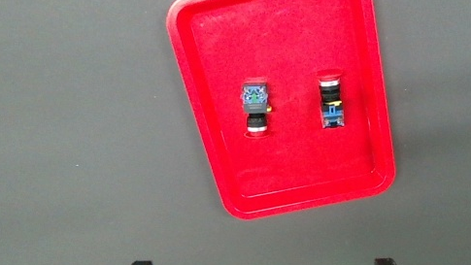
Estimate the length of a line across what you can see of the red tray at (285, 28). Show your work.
Physical span ≈ 26.6 cm
Edges: (195, 115), (382, 70)
Span in pixels = √((382 − 195)² + (115 − 70)²) = 192 px
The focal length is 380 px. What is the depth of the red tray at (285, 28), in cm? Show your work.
Distance from the camera = focal length × physical span / span in pixels = 380 × 26.6 / 192 = 52.6 cm
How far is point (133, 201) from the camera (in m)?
0.600
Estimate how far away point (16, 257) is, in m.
0.634
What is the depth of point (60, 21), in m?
0.505
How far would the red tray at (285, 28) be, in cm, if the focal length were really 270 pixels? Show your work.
Distance from the camera = focal length × physical span / span in pixels = 270 × 26.6 / 192 = 37.4 cm
